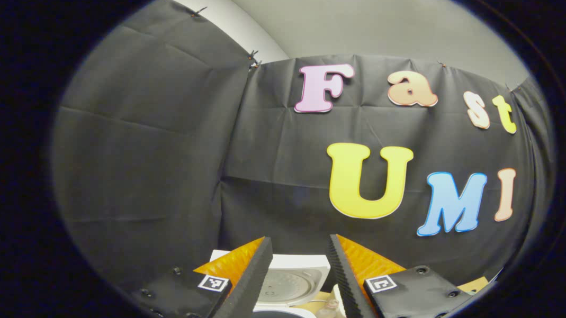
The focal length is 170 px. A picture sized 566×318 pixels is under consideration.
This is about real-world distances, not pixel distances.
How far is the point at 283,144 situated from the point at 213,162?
1.247 ft

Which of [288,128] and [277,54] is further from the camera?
[277,54]

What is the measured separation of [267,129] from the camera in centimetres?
88.4

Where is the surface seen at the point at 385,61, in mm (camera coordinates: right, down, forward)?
(543, -626, 662)

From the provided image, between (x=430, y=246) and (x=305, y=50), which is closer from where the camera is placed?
(x=430, y=246)

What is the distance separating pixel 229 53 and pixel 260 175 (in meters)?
0.890

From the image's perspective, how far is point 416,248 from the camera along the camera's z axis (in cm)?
45.0

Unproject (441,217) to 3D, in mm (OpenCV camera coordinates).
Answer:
(633, 270, 417)

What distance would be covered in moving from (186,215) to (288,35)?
3.013 m

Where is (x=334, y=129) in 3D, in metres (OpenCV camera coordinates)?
(0.233, -0.154, 0.730)

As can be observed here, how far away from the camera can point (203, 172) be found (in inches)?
30.62

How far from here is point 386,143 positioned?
611 mm

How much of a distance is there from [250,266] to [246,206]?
2.475 feet

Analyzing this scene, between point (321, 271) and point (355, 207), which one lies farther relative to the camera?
point (355, 207)

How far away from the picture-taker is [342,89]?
758 mm

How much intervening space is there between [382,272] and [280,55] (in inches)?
128.70

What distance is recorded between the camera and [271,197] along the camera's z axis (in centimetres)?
77.3

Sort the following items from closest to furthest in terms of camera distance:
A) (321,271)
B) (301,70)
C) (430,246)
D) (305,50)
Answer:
(321,271) → (430,246) → (301,70) → (305,50)

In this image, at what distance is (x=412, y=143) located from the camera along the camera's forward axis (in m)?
0.552

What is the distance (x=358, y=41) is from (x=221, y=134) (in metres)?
2.606

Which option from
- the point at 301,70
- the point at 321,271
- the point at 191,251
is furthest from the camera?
the point at 301,70

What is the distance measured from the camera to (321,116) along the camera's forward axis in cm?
77.4

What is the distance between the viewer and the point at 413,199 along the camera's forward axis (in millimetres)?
513
